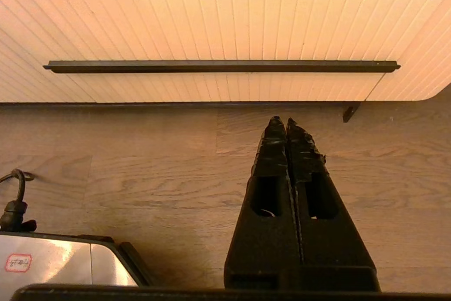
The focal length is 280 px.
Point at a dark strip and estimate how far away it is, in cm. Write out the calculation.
Pixel: (221, 66)
Edge pixels: (43, 66), (400, 66)
Size in pixels = 400 - 43 = 357 px
Physical size ≈ 59.6 cm
Distance = focal length * physical size / size in pixels = 280 * 59.6 / 357 = 46.7 cm
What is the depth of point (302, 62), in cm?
46.9
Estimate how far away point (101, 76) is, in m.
0.511
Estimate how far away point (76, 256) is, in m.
0.398
